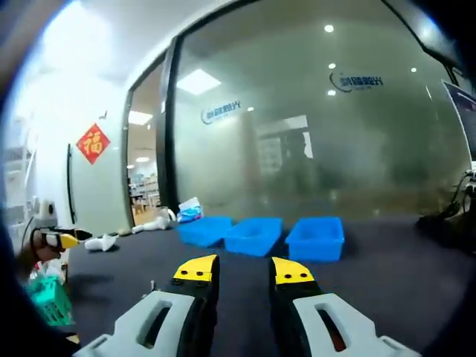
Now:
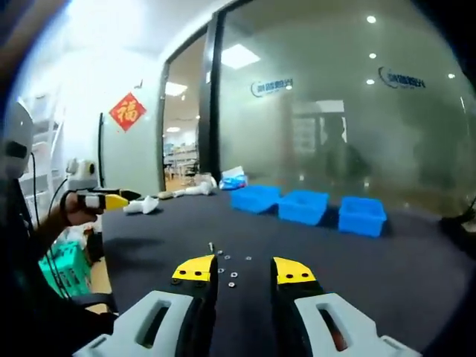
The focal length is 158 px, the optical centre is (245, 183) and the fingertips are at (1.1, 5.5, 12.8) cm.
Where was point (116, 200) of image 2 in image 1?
[69, 240]
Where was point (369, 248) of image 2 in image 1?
[328, 273]
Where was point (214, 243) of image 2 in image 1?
[156, 281]
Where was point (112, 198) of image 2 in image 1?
[65, 237]
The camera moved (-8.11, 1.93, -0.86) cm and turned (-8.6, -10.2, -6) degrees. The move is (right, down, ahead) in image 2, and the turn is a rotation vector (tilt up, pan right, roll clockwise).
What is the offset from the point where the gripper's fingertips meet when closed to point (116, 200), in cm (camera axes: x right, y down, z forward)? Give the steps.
In image 1: (69, 240)
Lens distortion: too large to triangulate
Depth by eye: about 20.0 cm
Right of the camera: about -22.0 cm
Down from the camera: about 2.9 cm
From the fingertips = (right, down, depth) - fingertips = (-22.0, 2.9, 20.0) - (1.1, 5.5, 12.8) = (-23.1, -2.6, 7.2) cm
Would the fingertips close on that exact spot? no
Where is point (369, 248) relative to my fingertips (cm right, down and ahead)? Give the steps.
In image 1: (328, 273)
Lens distortion: too large to triangulate
Depth by eye: about 22.0 cm
Right of the camera: about 24.3 cm
Down from the camera: about 12.8 cm
From the fingertips = (right, down, depth) - fingertips = (24.3, 12.8, 22.0) - (1.1, 5.5, 12.8) = (23.2, 7.3, 9.2) cm
Would the fingertips close on that exact spot? no
